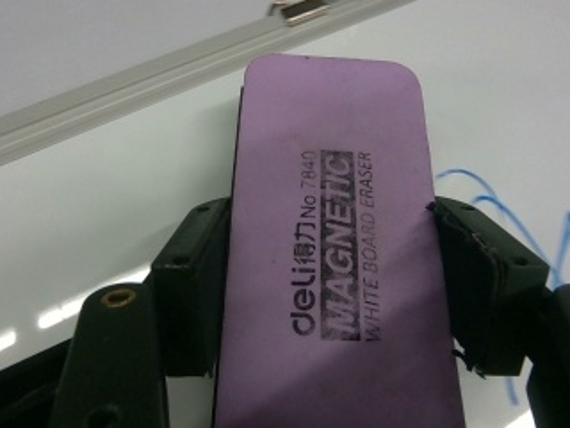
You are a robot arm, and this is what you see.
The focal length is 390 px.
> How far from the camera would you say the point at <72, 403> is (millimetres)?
44 millimetres.
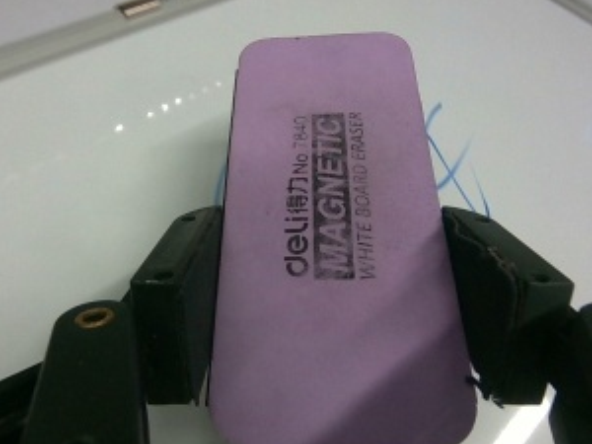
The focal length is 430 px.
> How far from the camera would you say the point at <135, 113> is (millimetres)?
168 millimetres.
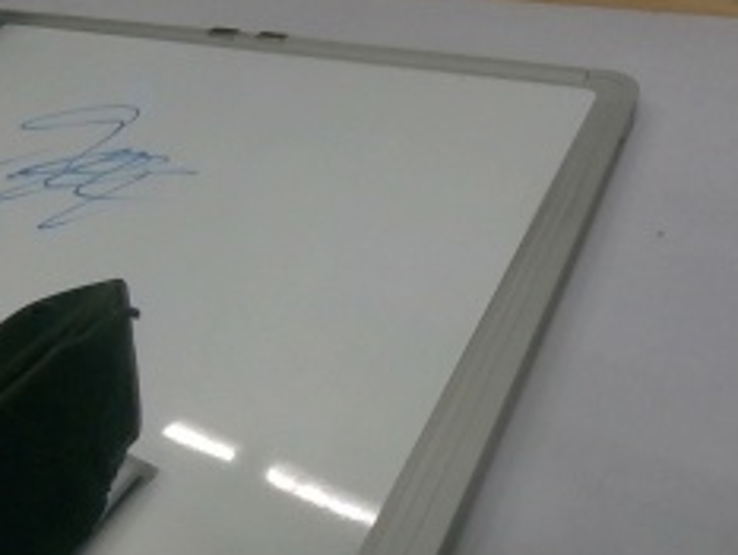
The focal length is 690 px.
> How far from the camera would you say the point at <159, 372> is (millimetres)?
210 millimetres.
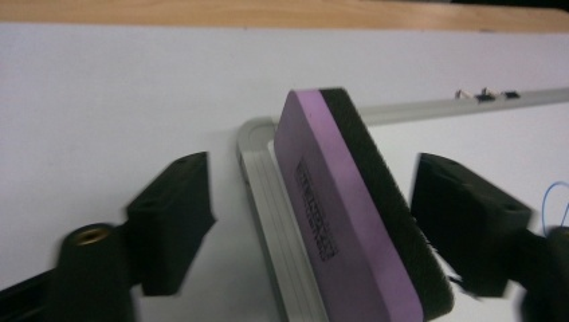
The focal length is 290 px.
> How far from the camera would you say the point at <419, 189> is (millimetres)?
96 millimetres.
